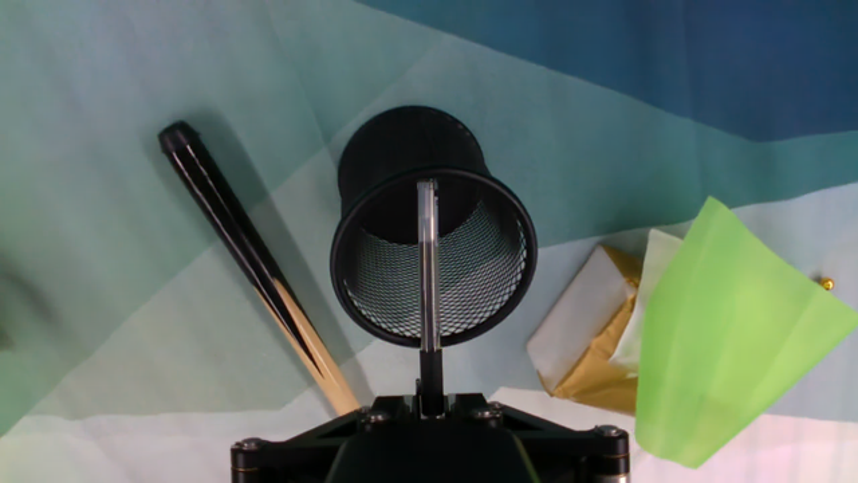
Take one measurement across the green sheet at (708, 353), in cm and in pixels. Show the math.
Real size ≈ 13.8 cm
Endpoints: (638, 441), (783, 261)
Size in pixels = √((783 − 638)² + (441 − 261)²) = 231 px
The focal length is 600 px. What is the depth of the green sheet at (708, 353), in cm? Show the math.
Depth = focal length × real size / size in pixels = 600 × 13.8 / 231 = 35.8 cm
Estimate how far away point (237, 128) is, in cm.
31.4
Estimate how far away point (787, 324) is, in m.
0.369
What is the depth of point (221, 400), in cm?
40.1
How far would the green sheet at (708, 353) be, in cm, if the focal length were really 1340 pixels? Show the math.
Depth = focal length × real size / size in pixels = 1340 × 13.8 / 231 = 80.1 cm
